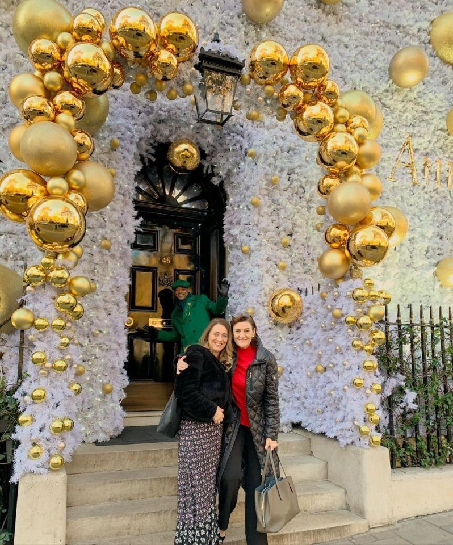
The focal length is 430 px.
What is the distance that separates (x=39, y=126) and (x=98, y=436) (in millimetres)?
3156

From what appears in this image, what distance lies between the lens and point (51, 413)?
3416 mm

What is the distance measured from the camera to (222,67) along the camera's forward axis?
13.4ft

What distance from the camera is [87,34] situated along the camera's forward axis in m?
3.49

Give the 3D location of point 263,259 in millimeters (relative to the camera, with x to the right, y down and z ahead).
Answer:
(497, -173, 5793)

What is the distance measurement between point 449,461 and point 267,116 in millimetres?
5080

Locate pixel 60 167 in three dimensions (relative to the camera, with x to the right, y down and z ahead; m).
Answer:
(-1.29, -0.81, 3.31)

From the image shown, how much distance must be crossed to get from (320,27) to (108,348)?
573 centimetres

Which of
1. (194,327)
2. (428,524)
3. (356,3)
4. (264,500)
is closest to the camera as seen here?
(264,500)

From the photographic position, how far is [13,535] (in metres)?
3.29

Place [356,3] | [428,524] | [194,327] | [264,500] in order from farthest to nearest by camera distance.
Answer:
[356,3]
[194,327]
[428,524]
[264,500]

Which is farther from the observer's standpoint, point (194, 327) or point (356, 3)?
point (356, 3)

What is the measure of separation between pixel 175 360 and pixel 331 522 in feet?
7.38

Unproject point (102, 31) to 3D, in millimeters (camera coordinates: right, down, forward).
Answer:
(-1043, -2025, 3588)

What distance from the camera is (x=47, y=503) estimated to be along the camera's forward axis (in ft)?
10.7

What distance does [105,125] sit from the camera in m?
5.05

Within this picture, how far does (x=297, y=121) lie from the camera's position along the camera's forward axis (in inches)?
176

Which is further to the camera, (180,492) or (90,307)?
(90,307)

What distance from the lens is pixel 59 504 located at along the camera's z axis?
130 inches

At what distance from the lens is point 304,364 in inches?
211

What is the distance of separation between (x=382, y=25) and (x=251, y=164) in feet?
12.0

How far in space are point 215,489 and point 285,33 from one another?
20.2 ft

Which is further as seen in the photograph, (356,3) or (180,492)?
(356,3)
